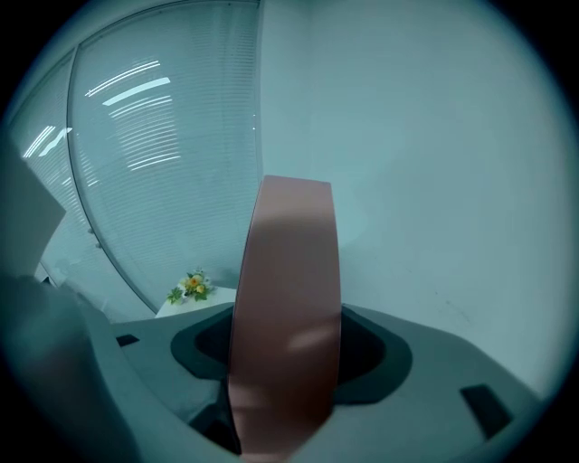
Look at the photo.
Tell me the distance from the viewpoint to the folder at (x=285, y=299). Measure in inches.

2.9 in

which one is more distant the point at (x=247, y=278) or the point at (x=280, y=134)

The point at (x=280, y=134)

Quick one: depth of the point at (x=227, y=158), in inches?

24.2 in

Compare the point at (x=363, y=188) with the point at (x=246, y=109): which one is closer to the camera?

The point at (x=363, y=188)

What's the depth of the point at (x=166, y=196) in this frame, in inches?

21.8 in

